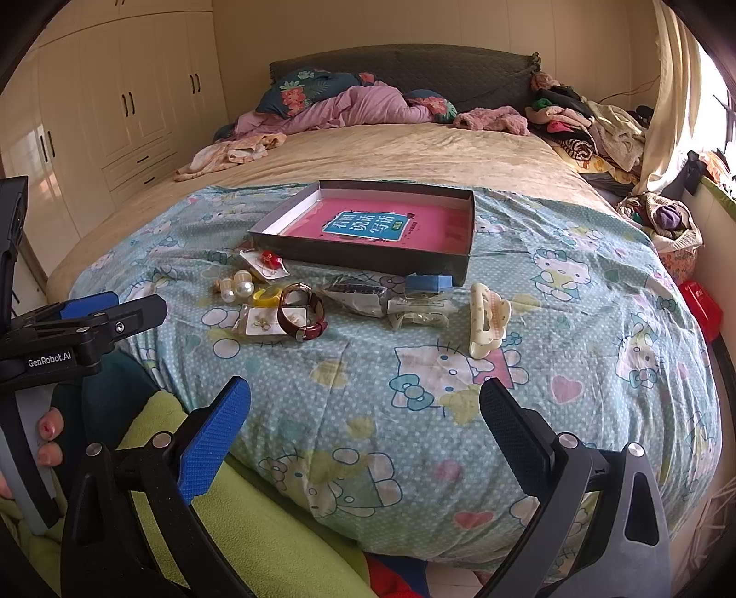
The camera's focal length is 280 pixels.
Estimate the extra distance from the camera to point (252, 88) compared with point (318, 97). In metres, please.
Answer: About 0.766 metres.
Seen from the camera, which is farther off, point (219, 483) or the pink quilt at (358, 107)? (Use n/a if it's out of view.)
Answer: The pink quilt at (358, 107) is the more distant one.
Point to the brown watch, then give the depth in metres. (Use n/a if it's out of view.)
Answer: (301, 311), 0.304 metres
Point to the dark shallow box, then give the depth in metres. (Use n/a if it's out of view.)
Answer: (464, 264), 0.293 metres
